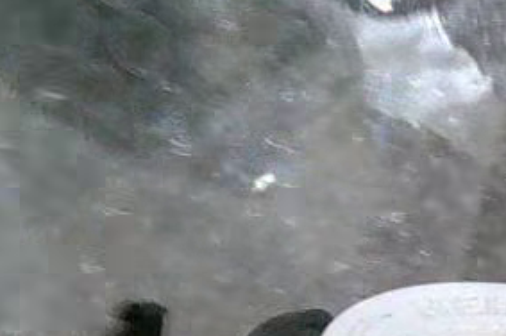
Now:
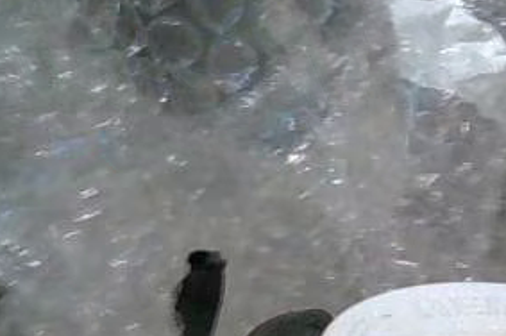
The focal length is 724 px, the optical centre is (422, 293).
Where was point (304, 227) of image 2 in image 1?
[256, 271]
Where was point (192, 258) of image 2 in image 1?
[126, 312]
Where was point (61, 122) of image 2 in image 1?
out of view
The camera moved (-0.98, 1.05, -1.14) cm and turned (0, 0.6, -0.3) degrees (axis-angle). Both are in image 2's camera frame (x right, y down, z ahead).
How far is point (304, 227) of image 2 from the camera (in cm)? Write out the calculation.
Same point in image 1: (256, 271)
Lens distortion: small
With the camera's turn undone = (256, 271) rotated by (0, -0.6, 0.3) degrees = (248, 270)
Parallax in x = 248 - 304 = -56 px
Pixels from centre = 248 - 422 = -174 px
Depth = (focal length * move right - pixels from centre * move ahead) / parallax = (724 * (-0.98) - (-174) * (-1.14)) / (-56) = (-709.52 - 198.36) / (-56) = -907.88 / (-56) = 16.2 cm
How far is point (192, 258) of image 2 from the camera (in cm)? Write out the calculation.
Same point in image 1: (126, 312)
Lens distortion: small
With the camera's turn undone = (126, 312) rotated by (0, -0.6, 0.3) degrees = (117, 311)
Parallax in x = 117 - 192 = -75 px
Pixels from centre = 117 - 422 = -305 px
Depth = (focal length * move right - pixels from centre * move ahead) / parallax = (724 * (-0.98) - (-305) * (-1.14)) / (-75) = (-709.52 - 347.7) / (-75) = -1057.22 / (-75) = 14.1 cm
